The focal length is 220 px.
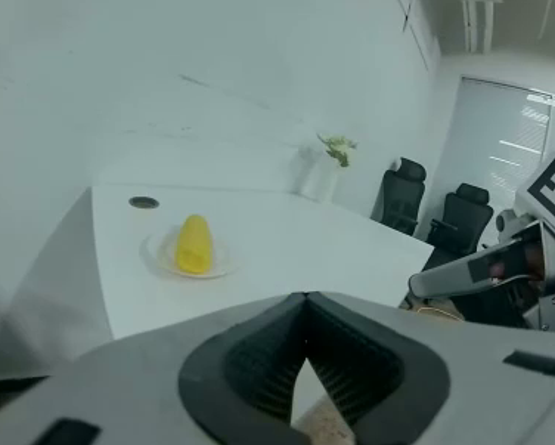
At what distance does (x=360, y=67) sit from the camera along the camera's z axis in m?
0.949

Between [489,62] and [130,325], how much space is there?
10.933ft

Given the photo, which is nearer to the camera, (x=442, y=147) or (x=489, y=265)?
(x=489, y=265)

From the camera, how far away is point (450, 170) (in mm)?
2031

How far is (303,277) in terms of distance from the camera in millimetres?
382

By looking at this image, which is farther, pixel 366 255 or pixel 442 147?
pixel 442 147

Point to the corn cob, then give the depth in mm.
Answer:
(194, 246), 303 mm

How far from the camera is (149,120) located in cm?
51.4

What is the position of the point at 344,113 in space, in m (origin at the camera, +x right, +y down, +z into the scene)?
(0.343, -0.560, 1.023)

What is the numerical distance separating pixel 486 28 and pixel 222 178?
2.789m

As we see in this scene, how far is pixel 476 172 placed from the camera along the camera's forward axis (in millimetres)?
1848

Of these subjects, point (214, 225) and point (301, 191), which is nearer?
point (214, 225)

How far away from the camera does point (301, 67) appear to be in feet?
2.402

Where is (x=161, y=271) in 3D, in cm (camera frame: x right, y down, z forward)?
(-16.2, 7.1, 30.2)

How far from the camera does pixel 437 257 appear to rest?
67.82 inches

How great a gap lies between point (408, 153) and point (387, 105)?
0.852 m

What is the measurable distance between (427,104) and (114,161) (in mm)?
2698

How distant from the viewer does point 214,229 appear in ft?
1.529
